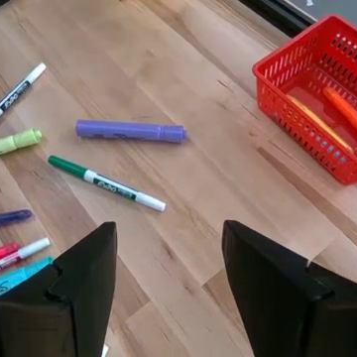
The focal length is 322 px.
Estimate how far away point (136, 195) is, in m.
0.32
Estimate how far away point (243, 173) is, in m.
0.33
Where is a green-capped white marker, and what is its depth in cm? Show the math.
Location: (108, 183)
Opposite edges: (47, 159), (165, 206)
Size in the image = √((165 − 47)² + (206 − 159)²) = 127 px
Physical size ≈ 13.9 cm
Distance from the camera = focal length × physical size / size in the image = 322 × 13.9 / 127 = 35.2 cm
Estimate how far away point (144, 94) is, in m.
0.38
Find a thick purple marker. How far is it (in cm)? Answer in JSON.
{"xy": [132, 130], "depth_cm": 34.7}
